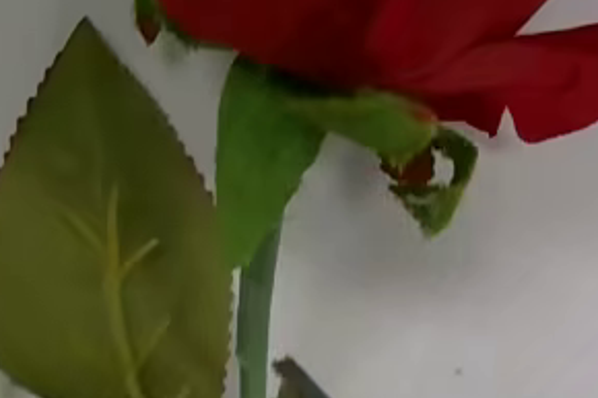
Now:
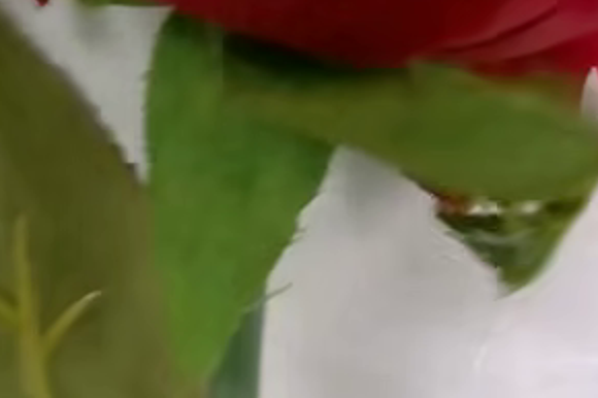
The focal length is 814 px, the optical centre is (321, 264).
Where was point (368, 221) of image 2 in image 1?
[356, 205]
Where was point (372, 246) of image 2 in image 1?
[358, 223]
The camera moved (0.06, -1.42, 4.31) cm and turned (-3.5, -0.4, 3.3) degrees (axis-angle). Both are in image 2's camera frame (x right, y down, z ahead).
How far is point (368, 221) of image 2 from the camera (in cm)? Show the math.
Same point in image 1: (356, 205)
Lens distortion: small
Corrected for the turn = (356, 205) rotated by (3.5, 0.4, -3.3) degrees = (357, 153)
Shift in y = 153 - 221 = -68 px
Pixels from centre = 153 - 264 = -111 px
Depth = (focal length * move down - pixels from centre * move ahead) / shift = (814 * (-1.42) - (-111) * 4.31) / (-68) = (-1155.88 - (-478.41)) / (-68) = -677.47 / (-68) = 10.0 cm
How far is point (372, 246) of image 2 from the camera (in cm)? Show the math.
Same point in image 1: (358, 223)
Lens distortion: small
Corrected for the turn = (358, 223) rotated by (3.5, 0.4, -3.3) degrees = (360, 171)
Shift in y = 171 - 246 = -75 px
Pixels from centre = 171 - 264 = -93 px
Depth = (focal length * move down - pixels from centre * move ahead) / shift = (814 * (-1.42) - (-93) * 4.31) / (-75) = (-1155.88 - (-400.83)) / (-75) = -755.05 / (-75) = 10.1 cm
